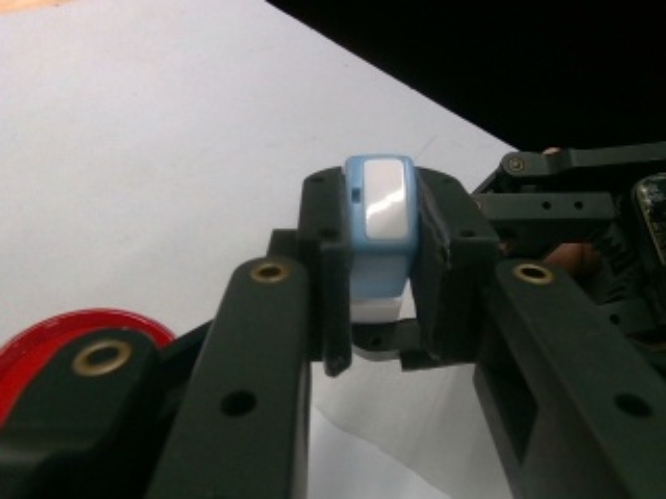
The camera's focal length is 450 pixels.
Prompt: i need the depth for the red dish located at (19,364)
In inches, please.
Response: 6.7 in.

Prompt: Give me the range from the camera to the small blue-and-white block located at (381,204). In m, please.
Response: 0.102 m.

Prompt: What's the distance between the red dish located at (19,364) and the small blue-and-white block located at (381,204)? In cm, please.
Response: 15.5 cm.

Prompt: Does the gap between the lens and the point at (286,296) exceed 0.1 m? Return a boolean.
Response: False

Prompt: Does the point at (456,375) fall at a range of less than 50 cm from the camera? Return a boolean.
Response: True

